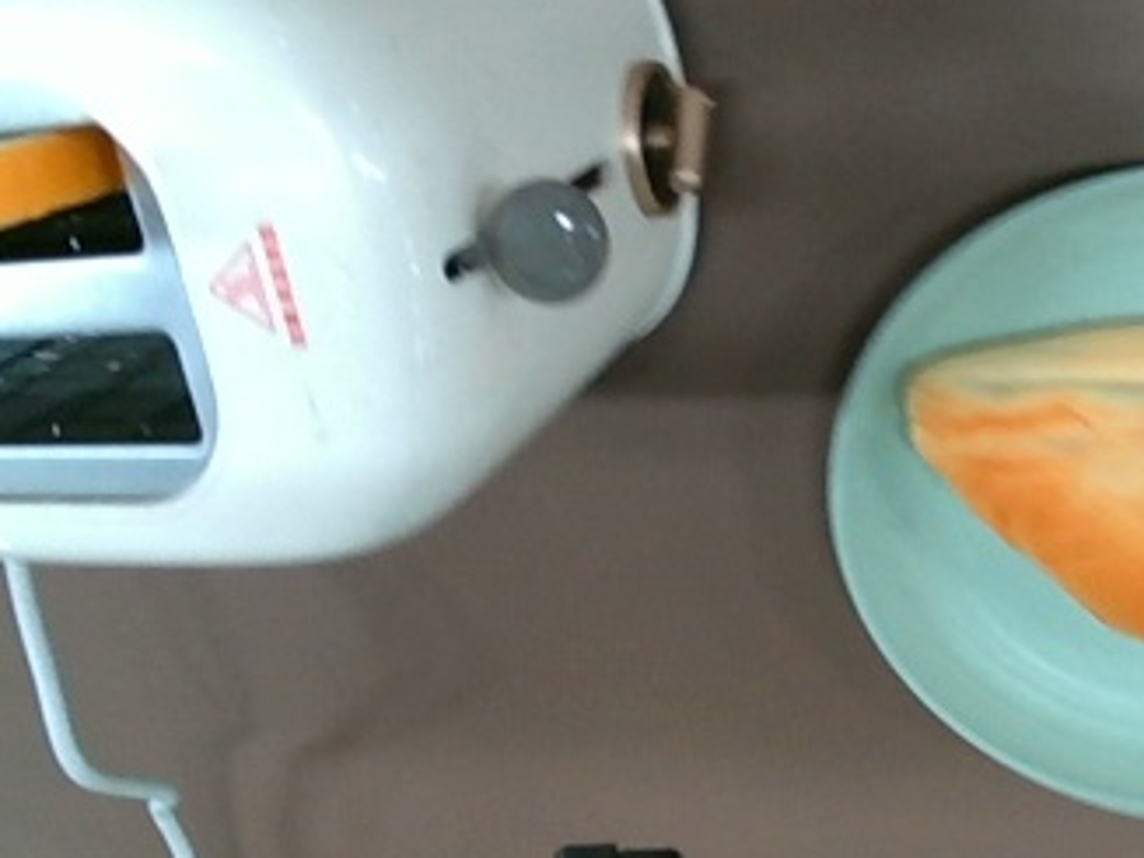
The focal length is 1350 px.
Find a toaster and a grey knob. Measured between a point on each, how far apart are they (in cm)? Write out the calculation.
Toaster: pixel (159, 218), depth ~ 25.6 cm
Grey knob: pixel (547, 243), depth ~ 25.1 cm
Difference across the image ~ 7.5 cm
Depth difference = 25.6 - 25.1 = 0.5 cm
Distance = sqrt(difference across the image**2 + depth difference**2) = sqrt(7.5**2 + 0.5**2) = 7.5 cm
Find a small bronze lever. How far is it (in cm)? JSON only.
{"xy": [676, 138], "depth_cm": 33.8}
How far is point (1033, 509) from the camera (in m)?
0.354
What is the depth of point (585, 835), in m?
0.510
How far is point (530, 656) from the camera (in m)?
0.481
